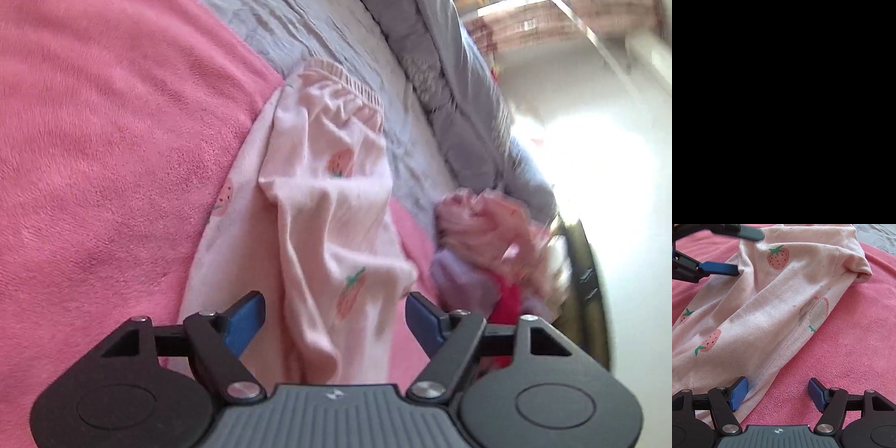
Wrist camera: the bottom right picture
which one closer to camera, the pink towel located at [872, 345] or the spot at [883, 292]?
pink towel located at [872, 345]
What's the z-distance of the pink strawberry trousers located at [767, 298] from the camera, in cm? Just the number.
14.5
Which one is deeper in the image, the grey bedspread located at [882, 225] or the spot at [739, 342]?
grey bedspread located at [882, 225]
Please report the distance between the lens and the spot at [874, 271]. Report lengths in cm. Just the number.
22.9
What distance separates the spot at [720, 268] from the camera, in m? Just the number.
0.181
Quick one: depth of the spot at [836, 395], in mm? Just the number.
84
